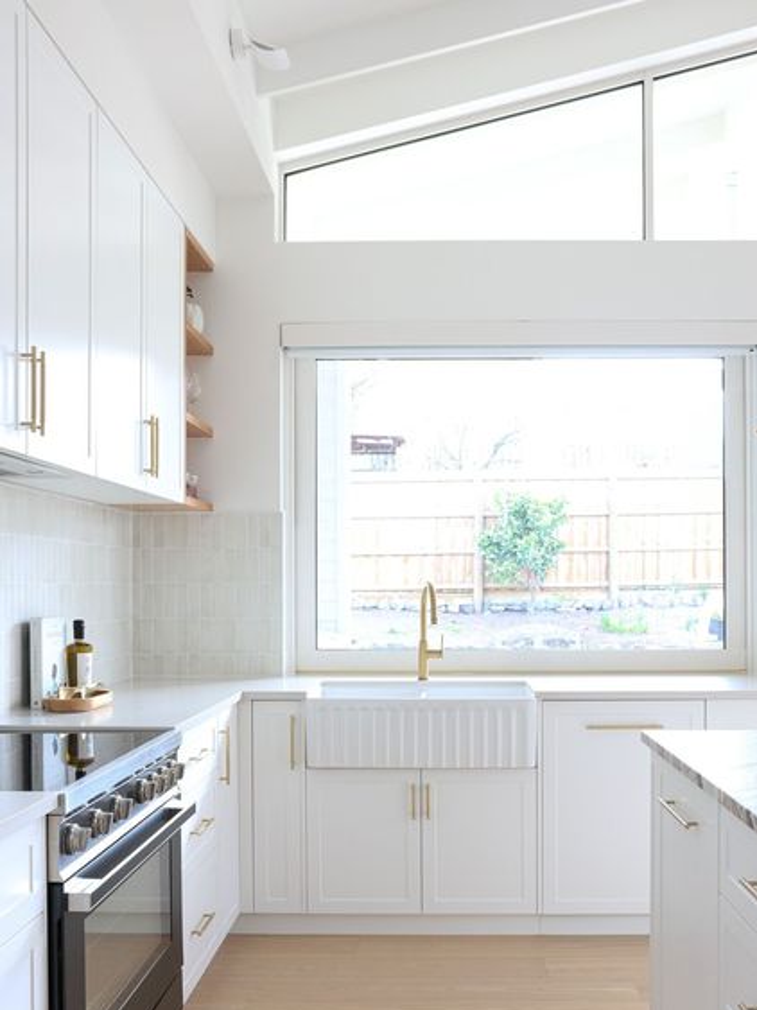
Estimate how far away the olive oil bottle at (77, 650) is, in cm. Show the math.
Edge pixels: (80, 619), (78, 689)
Actual size ≈ 20.4 cm
Apparent size = √((80 - 78)² + (689 - 619)²) = 70 px
Focal length ≈ 1160 px
Distance = focal length × actual size / apparent size = 1160 × 20.4 / 70 = 338.1 cm
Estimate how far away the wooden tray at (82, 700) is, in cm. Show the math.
Edge pixels: (42, 703), (113, 699)
Actual size ≈ 19.1 cm
Apparent size = √((113 - 42)² + (703 - 699)²) = 71 px
Distance = focal length × actual size / apparent size = 1160 × 19.1 / 71 = 312.1 cm
